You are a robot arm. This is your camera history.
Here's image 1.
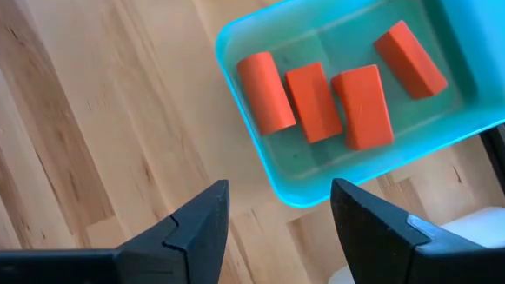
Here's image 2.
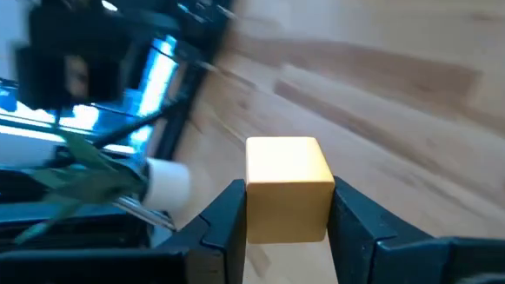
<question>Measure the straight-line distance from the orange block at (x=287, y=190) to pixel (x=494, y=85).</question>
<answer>About 0.213 metres.</answer>
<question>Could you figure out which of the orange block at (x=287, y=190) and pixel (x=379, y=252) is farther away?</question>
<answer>The orange block at (x=287, y=190).</answer>
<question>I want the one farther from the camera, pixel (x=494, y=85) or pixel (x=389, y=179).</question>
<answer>Pixel (x=389, y=179).</answer>
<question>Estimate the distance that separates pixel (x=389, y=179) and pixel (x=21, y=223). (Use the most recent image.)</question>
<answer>About 2.742 metres.</answer>
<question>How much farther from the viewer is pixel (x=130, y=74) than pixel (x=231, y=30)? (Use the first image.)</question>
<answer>About 0.066 metres.</answer>
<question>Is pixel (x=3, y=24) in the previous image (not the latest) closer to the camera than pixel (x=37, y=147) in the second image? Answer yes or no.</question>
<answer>Yes.</answer>
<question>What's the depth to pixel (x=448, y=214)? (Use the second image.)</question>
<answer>About 0.214 metres.</answer>
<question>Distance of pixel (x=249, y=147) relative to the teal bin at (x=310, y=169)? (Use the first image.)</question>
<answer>About 0.057 metres.</answer>
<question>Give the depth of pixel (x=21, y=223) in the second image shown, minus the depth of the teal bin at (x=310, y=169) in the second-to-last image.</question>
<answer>1.910 metres.</answer>
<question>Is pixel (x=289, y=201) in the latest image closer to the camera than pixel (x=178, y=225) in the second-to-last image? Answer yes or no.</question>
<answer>No.</answer>
